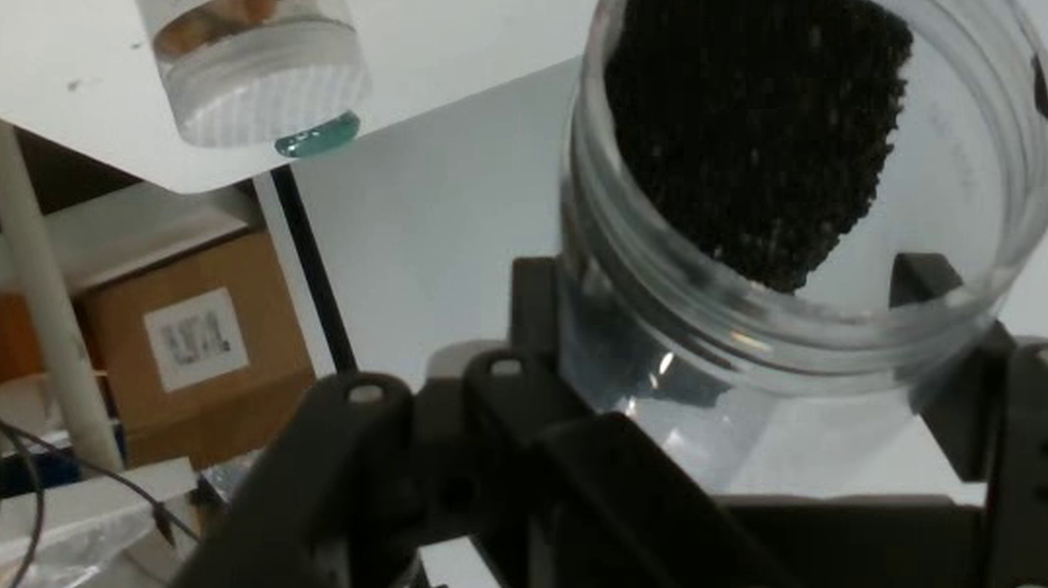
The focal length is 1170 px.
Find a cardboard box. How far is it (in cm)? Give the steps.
Position in the image: (195, 339)
Endpoints: (173, 265), (234, 456)
Size in the image = √((234 - 173)² + (456 - 265)²) = 201 px
True size ≈ 24.0 cm
Distance from the camera = focal length × true size / size in the image = 1170 × 24.0 / 201 = 139.7 cm
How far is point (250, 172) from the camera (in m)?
0.89
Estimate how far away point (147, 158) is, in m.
0.78
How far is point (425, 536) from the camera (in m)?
0.14
